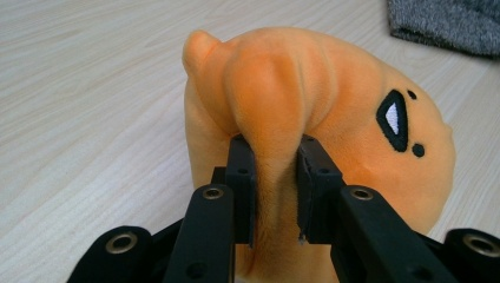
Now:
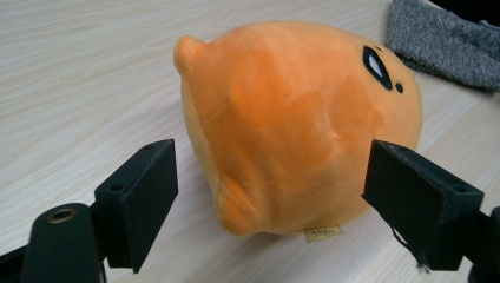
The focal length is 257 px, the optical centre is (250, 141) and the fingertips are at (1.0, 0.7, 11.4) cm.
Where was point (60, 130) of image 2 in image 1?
[66, 151]
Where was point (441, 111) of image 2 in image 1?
[453, 84]
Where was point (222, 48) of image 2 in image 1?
[239, 49]
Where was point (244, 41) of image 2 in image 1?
[265, 44]
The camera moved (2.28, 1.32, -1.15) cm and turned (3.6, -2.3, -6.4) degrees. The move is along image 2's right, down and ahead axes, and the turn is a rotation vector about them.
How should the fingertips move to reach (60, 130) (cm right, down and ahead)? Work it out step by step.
Same point in image 1: (66, 151)
Lens distortion: small
With the camera's turn undone = (66, 151) rotated by (-3.6, 2.3, 6.4) degrees = (80, 147)
Parallax in x = 80 - 60 = 20 px
Pixels from centre = 80 - 250 = -170 px
Depth = (focal length · move right - pixels from centre · move ahead) / parallax = (257 · 2.28 - (-170) · (-1.15)) / 20 = (585.96 - 195.5) / 20 = 390.46 / 20 = 19.5 cm
Right of the camera = (x - centre x) · depth / focal length = (60 - 250) · 19.5 / 257 = -14.4 cm
Down from the camera = (y - centre y) · depth / focal length = (130 - 141) · 19.5 / 257 = -0.8 cm
From the fingertips = (right, down, depth) - fingertips = (-14.4, -0.8, 19.5) - (1.0, 0.7, 11.4) = (-15.4, -1.5, 8.1) cm
Between the fingers? no
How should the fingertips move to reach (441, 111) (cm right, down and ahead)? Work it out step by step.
Same point in image 1: (453, 84)
Lens distortion: small
With the camera's turn undone = (453, 84) rotated by (-3.6, 2.3, 6.4) degrees = (473, 123)
Parallax in x = 473 - 441 = 32 px
Pixels from centre = 473 - 250 = 223 px
Depth = (focal length · move right - pixels from centre · move ahead) / parallax = (257 · 2.28 - 223 · (-1.15)) / 32 = (585.96 - (-256.45)) / 32 = 842.41 / 32 = 26.3 cm
Right of the camera ≈ 19.8 cm
Down from the camera ≈ -3.1 cm
From the fingertips = (right, down, depth) - fingertips = (19.8, -3.1, 26.3) - (1.0, 0.7, 11.4) = (18.8, -3.8, 14.9) cm
Between the fingers? no
